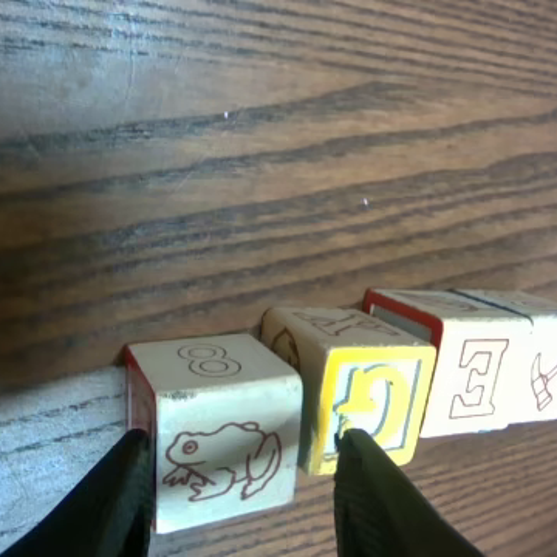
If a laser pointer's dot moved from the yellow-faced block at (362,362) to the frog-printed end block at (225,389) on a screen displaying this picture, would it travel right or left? Left
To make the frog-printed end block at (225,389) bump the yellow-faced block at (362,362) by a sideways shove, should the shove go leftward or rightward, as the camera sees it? Rightward
